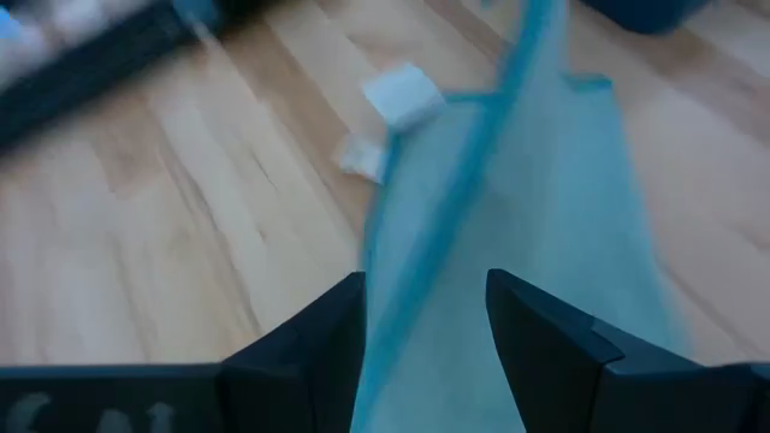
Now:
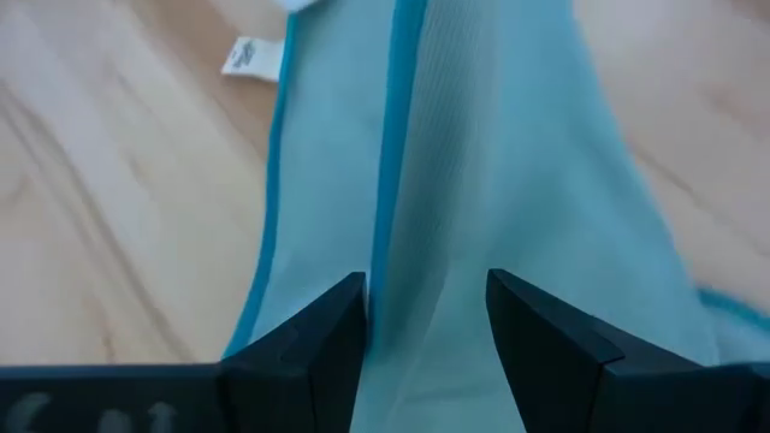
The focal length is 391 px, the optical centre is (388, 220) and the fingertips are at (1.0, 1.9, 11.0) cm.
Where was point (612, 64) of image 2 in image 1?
[656, 194]
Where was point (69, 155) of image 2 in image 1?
[215, 215]
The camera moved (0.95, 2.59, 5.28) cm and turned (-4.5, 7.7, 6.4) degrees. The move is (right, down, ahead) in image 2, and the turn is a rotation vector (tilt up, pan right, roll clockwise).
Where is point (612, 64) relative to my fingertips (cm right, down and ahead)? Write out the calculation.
In image 1: (656, 194)
Lens distortion: small
With the camera's turn undone = (656, 194) rotated by (4.5, -7.7, -6.4) degrees = (582, 141)
Disparity in y = 141 − 64 = 77 px
Pixels from centre = 141 − 220 = -79 px
Depth = (focal length × move down − pixels from centre × move ahead) / disparity = (391 × 2.59 − (-79) × 5.28) / 77 = (1012.69 − (-417.12)) / 77 = 1429.81 / 77 = 18.6 cm
Right of the camera ≈ 10.8 cm
Down from the camera ≈ -7.5 cm
From the fingertips = (right, down, depth) − fingertips = (10.8, -7.5, 18.6) − (1.0, 1.9, 11.0) = (9.8, -9.4, 7.6) cm
Between the fingers? no
